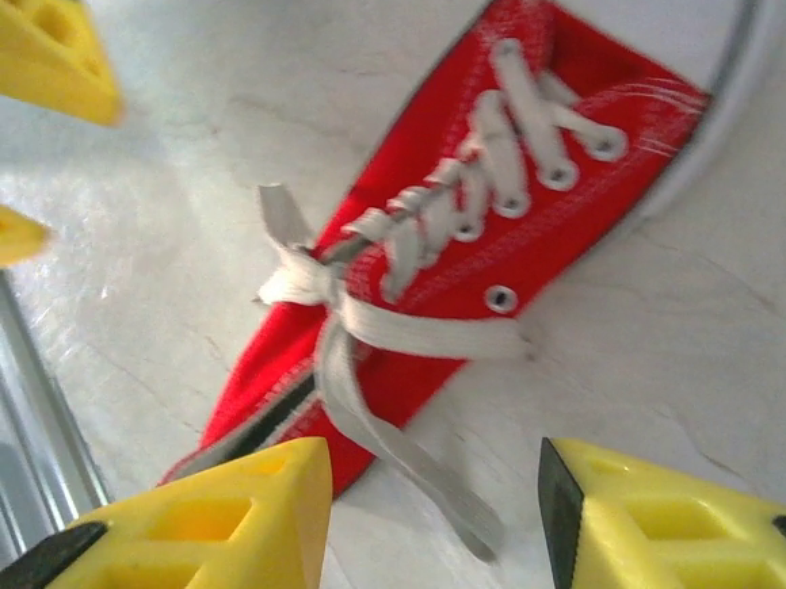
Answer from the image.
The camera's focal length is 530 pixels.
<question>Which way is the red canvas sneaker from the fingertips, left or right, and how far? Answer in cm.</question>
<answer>right: 4.7</answer>
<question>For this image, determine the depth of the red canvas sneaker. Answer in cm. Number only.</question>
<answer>15.6</answer>
